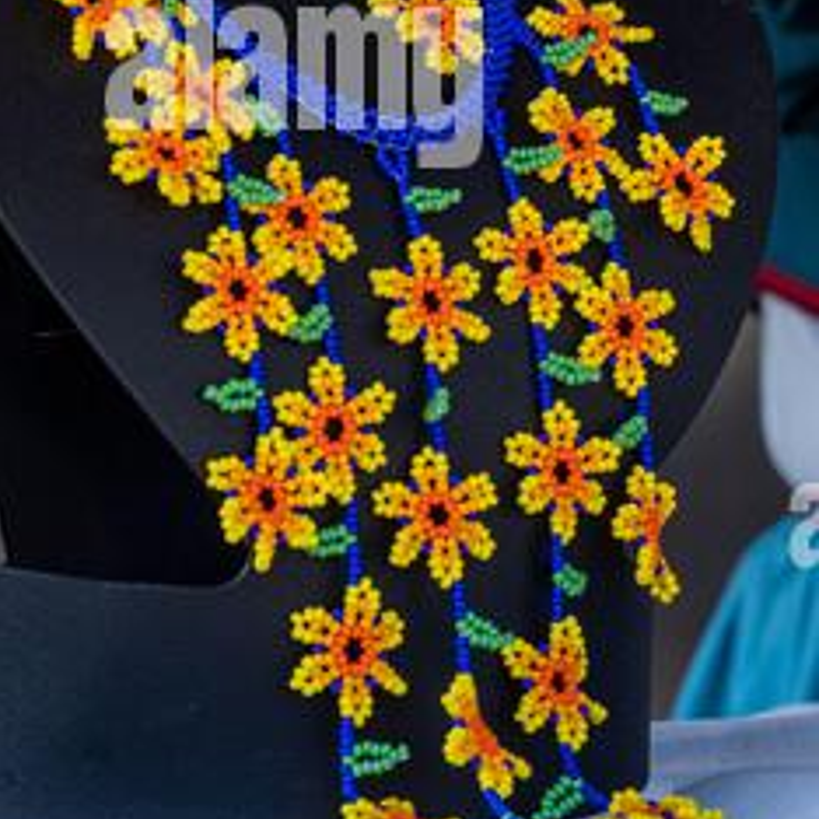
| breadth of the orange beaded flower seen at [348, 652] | 3 cm |
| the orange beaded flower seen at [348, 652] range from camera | 109 cm |
